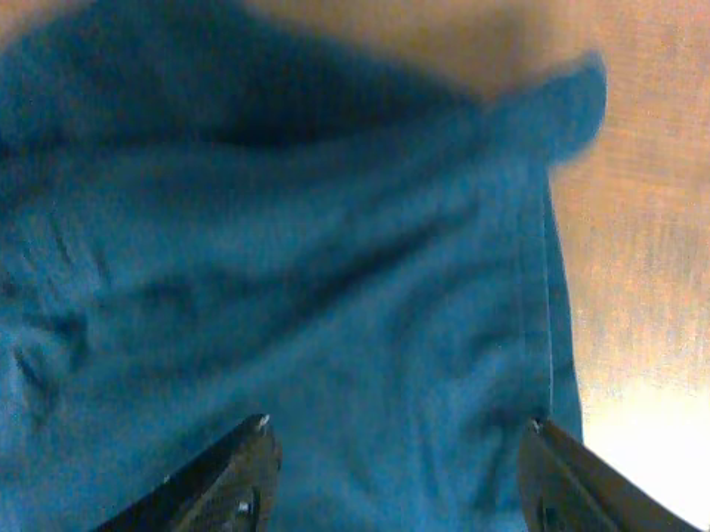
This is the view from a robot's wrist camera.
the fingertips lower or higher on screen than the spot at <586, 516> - higher
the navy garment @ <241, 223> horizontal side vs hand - left
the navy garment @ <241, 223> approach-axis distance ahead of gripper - 145mm
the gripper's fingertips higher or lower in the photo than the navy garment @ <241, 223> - lower
